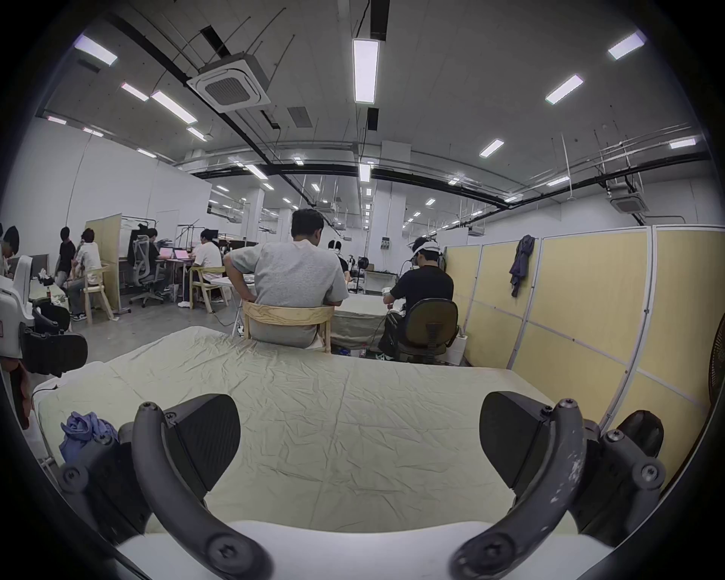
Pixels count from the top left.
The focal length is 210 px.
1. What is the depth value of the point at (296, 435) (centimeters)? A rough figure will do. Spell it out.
Fifty centimetres.
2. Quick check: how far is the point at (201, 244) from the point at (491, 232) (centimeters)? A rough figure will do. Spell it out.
One thousand eighteen centimetres.
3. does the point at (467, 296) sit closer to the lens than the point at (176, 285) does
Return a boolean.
True
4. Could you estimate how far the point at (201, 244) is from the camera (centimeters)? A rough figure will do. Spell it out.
Two hundred seventy-eight centimetres.
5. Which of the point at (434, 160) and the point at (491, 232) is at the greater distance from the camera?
The point at (491, 232).
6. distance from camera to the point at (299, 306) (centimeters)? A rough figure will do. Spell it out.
One hundred six centimetres.
